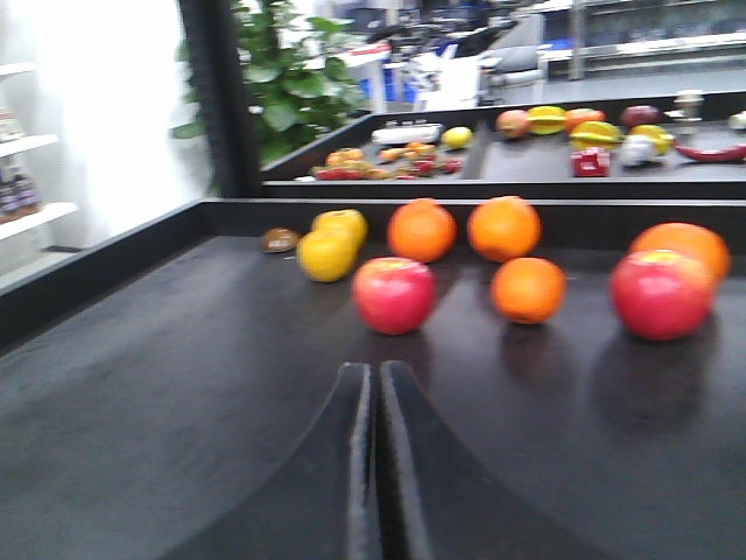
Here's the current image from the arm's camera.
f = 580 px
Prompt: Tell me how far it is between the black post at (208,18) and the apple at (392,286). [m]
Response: About 0.653 m.

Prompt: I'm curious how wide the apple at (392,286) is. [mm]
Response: About 96 mm.

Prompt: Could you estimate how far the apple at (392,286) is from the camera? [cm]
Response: About 65.0 cm.

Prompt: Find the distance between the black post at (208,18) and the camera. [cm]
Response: About 100.8 cm.

